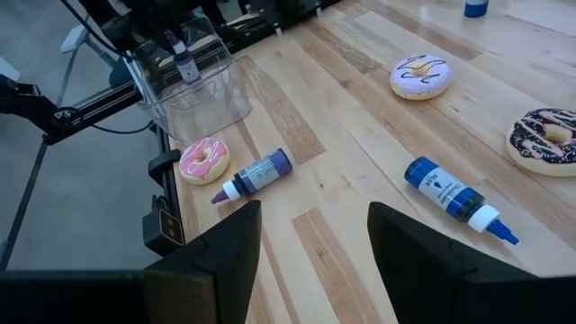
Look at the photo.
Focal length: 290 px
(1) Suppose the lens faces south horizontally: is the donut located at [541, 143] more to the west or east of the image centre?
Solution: west
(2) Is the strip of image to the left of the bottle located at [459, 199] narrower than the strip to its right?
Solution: no
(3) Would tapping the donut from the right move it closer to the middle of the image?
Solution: yes
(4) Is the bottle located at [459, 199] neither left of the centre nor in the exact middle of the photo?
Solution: yes
